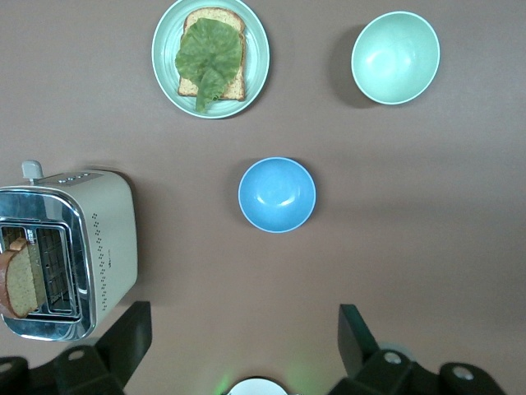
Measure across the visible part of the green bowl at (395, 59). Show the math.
Actual size ~ 13.5 cm
Edges: (351, 58), (439, 58)
Apparent size = 439 - 351 = 88 px
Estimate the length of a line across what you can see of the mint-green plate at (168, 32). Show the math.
Actual size ~ 19.8 cm
Edges: (152, 59), (269, 59)
Apparent size = 269 - 152 = 117 px
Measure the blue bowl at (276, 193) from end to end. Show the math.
Actual size ~ 13.6 cm
Edges: (238, 195), (315, 195)
Apparent size = 315 - 238 = 77 px
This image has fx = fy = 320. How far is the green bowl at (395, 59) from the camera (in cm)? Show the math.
Distance = focal length * actual size / apparent size = 320 * 13.5 / 88 = 49.1 cm
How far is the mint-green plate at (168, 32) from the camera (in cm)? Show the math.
Distance = focal length * actual size / apparent size = 320 * 19.8 / 117 = 54.2 cm
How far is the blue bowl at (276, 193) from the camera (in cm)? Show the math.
Distance = focal length * actual size / apparent size = 320 * 13.6 / 77 = 56.5 cm
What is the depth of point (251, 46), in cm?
53.6
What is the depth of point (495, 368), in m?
0.681
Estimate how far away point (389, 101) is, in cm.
51.5
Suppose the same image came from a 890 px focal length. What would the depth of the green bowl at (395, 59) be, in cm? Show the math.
Distance = focal length * actual size / apparent size = 890 * 13.5 / 88 = 136.5 cm
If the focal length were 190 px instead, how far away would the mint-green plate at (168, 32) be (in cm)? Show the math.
Distance = focal length * actual size / apparent size = 190 * 19.8 / 117 = 32.2 cm
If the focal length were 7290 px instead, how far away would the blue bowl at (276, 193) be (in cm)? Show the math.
Distance = focal length * actual size / apparent size = 7290 * 13.6 / 77 = 1287.6 cm
